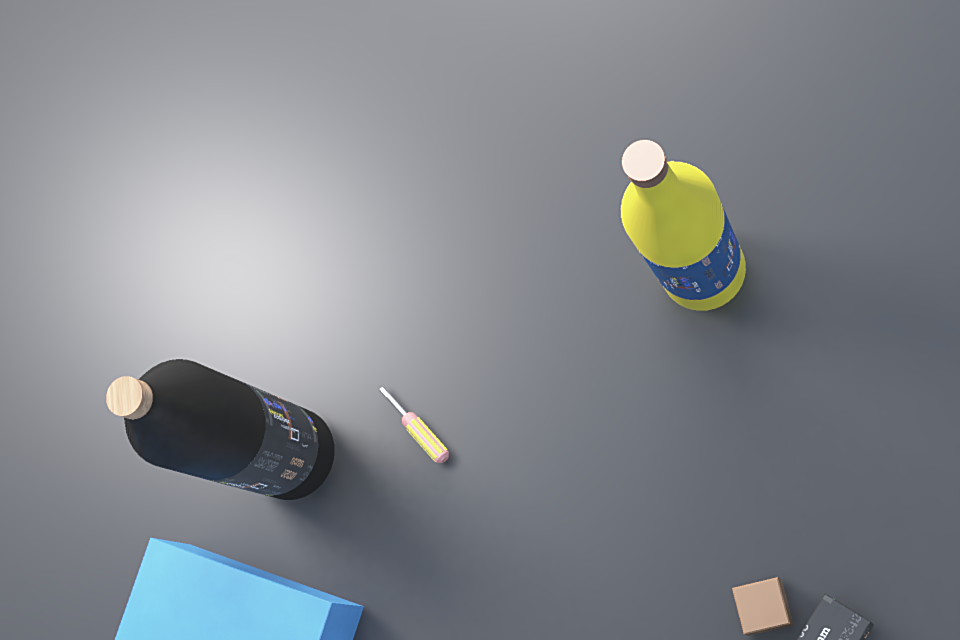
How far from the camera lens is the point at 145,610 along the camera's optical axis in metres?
1.310

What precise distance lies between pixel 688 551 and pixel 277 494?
37.2cm

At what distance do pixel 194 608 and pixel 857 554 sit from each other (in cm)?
57.3

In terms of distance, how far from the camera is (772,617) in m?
1.196

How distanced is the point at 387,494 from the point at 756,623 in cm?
35.7

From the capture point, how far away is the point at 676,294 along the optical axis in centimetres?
126.8

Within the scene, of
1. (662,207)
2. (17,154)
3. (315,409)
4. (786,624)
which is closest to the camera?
(662,207)

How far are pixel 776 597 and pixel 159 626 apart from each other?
0.536m

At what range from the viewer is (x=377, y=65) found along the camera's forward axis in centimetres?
145.6

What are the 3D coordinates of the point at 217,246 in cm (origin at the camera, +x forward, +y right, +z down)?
(146.1, -26.0, -7.3)

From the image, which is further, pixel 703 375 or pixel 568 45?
pixel 568 45

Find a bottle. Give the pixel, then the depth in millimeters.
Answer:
(681, 228), 1111 millimeters

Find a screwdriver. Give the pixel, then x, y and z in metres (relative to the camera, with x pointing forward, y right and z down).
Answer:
[419,431], at (1.342, -0.055, 0.102)

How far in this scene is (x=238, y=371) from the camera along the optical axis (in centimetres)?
142.4

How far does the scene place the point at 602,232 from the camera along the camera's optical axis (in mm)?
1351

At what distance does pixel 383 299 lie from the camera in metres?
1.398

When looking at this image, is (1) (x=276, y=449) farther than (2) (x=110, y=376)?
No

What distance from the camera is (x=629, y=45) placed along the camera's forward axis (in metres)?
1.385

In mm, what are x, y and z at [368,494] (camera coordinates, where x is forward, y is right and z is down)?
(1358, -103, 161)
